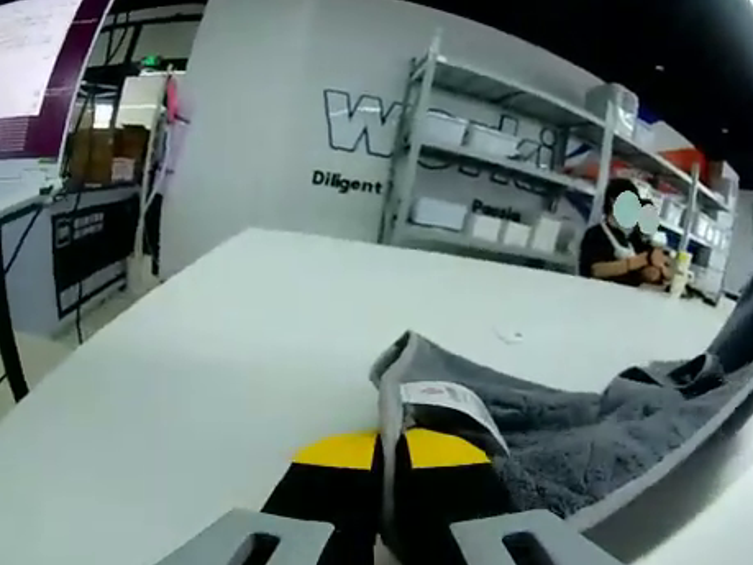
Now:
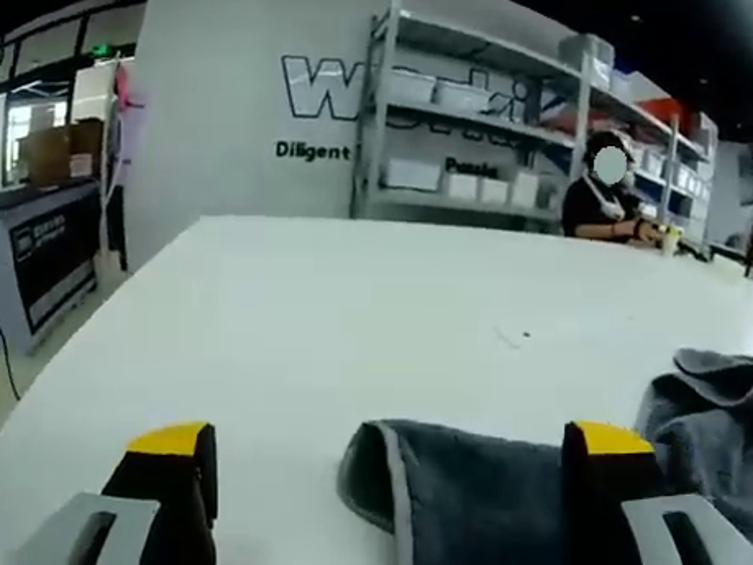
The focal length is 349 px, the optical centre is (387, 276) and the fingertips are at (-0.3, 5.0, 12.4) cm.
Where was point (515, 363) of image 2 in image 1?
[507, 351]
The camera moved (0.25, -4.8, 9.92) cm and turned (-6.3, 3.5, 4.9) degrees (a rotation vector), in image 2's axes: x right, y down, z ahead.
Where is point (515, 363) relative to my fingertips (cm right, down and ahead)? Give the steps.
In image 1: (507, 351)
Lens distortion: small
Without the rotation = (507, 351) rotated by (6.3, -3.5, -4.9) degrees = (486, 301)
Disparity in y = 301 − 363 = -62 px
Pixels from centre = 301 − 276 = 25 px
Depth = (focal length × move down − pixels from centre × move ahead) / disparity = (349 × (-4.8) − 25 × 9.92) / (-62) = (-1675.2 − 248) / (-62) = -1923.2 / (-62) = 31.0 cm
Right of the camera ≈ 12.4 cm
Down from the camera ≈ 8.4 cm
From the fingertips = (right, down, depth) − fingertips = (12.4, 8.4, 31.0) − (-0.3, 5.0, 12.4) = (12.7, 3.4, 18.6) cm
Between the fingers? no
